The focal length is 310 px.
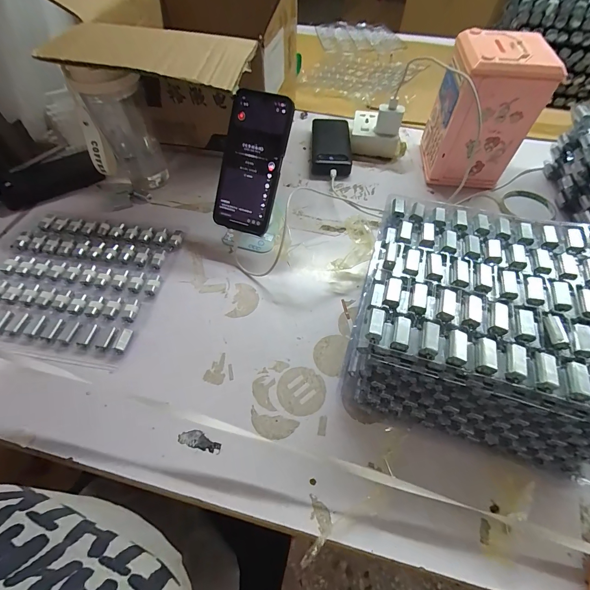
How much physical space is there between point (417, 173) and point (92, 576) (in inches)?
25.75

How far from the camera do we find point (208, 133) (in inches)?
21.95

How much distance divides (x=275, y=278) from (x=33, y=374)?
1.019ft

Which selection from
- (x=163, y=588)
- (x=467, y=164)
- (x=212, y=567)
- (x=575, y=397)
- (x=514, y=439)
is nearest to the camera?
(x=163, y=588)

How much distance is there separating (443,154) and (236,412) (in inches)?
19.68

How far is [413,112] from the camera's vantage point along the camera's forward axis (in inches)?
26.61

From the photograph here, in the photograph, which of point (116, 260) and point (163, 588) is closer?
point (163, 588)

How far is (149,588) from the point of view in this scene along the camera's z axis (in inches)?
8.04

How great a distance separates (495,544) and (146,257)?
0.508 meters

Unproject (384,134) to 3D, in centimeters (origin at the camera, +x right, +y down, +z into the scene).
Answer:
(16.4, -29.3, 56.4)

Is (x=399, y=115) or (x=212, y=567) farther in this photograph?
(x=399, y=115)

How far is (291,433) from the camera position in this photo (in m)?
0.324

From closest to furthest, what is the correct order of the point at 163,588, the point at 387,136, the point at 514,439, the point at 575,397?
the point at 163,588
the point at 575,397
the point at 514,439
the point at 387,136

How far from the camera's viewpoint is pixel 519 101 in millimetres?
427

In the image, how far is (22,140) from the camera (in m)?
0.570

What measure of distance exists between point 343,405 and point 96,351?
0.297 m

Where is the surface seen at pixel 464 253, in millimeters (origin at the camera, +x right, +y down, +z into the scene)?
(180, -44, 325)

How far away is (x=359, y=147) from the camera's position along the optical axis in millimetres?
584

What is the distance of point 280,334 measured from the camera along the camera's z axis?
38.8cm

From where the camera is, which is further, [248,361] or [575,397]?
[248,361]

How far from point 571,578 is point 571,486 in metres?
0.074

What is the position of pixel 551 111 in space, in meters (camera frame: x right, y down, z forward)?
(0.572, -0.409, 0.688)

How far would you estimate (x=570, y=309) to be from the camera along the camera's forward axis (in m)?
0.283
